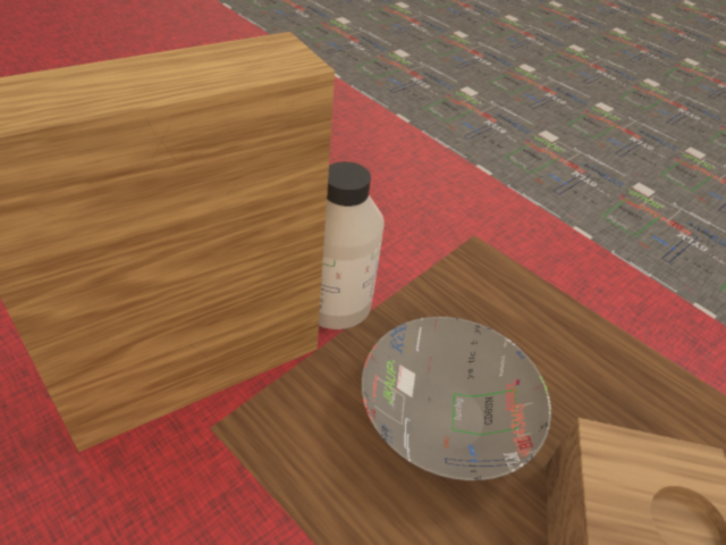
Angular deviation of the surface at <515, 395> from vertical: 49°
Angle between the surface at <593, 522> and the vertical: 90°
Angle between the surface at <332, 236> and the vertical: 32°
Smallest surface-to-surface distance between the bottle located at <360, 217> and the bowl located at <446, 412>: 4 centimetres
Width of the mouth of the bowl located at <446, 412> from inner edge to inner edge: 12 centimetres
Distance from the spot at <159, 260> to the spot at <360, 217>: 13 centimetres
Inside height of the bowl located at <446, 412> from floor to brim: 3 centimetres
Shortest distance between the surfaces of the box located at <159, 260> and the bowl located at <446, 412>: 4 centimetres
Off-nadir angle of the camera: 45°
